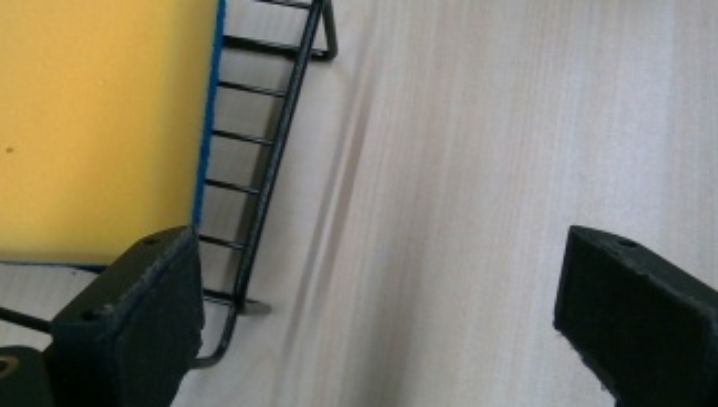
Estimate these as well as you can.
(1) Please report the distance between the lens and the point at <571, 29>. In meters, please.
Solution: 0.200
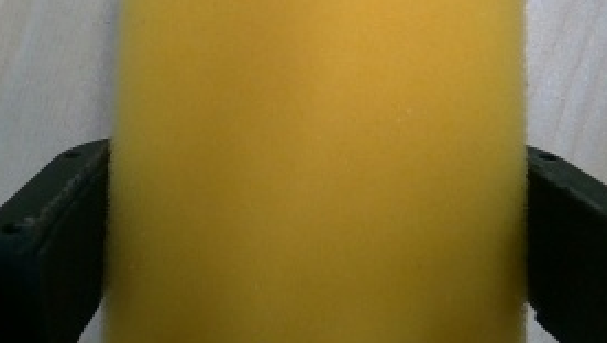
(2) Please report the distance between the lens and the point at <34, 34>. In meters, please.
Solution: 0.110
